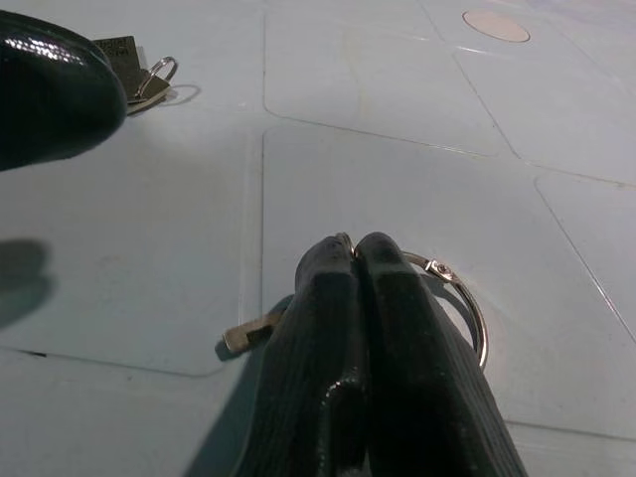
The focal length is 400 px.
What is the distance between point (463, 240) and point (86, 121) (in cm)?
11.8

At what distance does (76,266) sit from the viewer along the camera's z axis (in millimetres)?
107

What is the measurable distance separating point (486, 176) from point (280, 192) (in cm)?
9.1

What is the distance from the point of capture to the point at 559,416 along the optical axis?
10.2cm

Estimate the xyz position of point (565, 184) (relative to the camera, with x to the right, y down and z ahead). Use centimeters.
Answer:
(11.1, -2.2, 18.0)

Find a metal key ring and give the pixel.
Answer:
(459, 299)

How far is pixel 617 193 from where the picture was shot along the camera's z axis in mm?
184

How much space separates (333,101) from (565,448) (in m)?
0.155

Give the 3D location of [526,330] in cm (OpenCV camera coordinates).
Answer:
(6.2, 2.9, 11.9)

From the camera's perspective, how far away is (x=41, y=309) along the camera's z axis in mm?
97

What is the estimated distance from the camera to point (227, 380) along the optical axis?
93 mm

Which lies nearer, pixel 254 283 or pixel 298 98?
pixel 254 283

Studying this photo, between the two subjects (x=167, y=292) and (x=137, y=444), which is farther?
(x=167, y=292)

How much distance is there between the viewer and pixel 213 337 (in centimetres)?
10.0

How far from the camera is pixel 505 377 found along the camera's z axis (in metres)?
0.106

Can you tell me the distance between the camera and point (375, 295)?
0.230 feet

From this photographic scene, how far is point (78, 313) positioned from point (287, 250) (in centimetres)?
5.8
